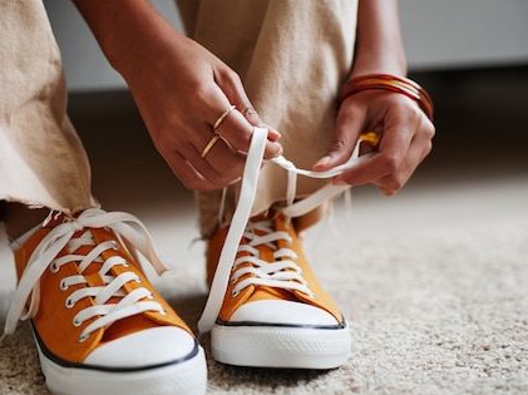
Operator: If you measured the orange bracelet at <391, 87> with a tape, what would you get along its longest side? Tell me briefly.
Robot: 66 millimeters, roughly.
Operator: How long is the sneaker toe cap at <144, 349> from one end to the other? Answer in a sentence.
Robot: It comes to about 72 millimeters.
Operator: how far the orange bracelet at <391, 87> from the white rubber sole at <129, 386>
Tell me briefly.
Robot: Best guess: 314 millimeters.
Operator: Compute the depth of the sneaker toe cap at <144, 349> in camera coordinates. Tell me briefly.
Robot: 696 millimeters or so.
